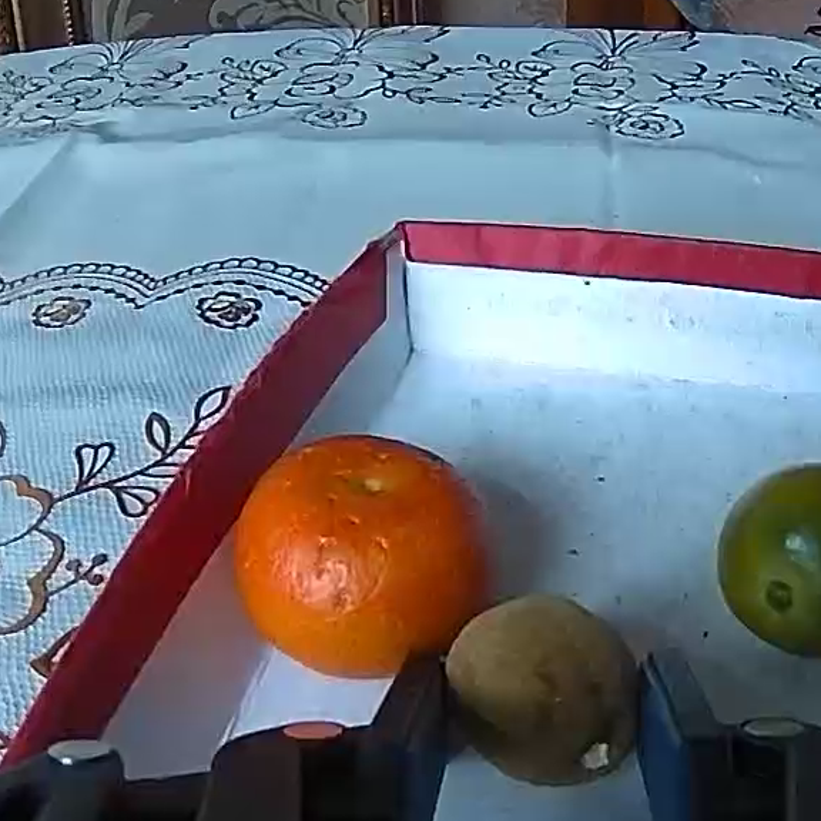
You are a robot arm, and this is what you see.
When passing the green citrus @ (814,562) over to the small brown fruit @ (540,690), does the object travel rightward in the photo?
Answer: No.
Which side of centre would the green citrus @ (814,562) appear on in a copy of this photo wrongly mirrored left-to-right once, right or left?
Answer: Left.
If a cloth is pulled across the picture starting from the right edge, which gets covered first: the orange @ (358,555) or the small brown fruit @ (540,690)?
Answer: The small brown fruit.
